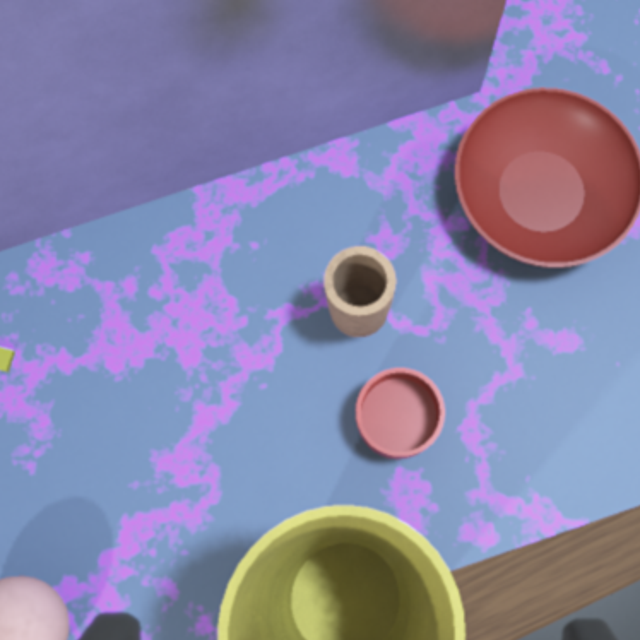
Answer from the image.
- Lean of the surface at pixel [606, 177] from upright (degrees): 56
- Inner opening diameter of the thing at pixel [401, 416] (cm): 3
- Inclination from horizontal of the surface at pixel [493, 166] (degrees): 29
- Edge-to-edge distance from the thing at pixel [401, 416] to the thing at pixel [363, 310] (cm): 2
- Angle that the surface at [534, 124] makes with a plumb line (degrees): 55
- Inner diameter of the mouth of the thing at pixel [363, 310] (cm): 2
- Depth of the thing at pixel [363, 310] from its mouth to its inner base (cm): 5
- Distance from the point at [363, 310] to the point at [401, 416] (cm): 6
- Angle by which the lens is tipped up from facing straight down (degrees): 14
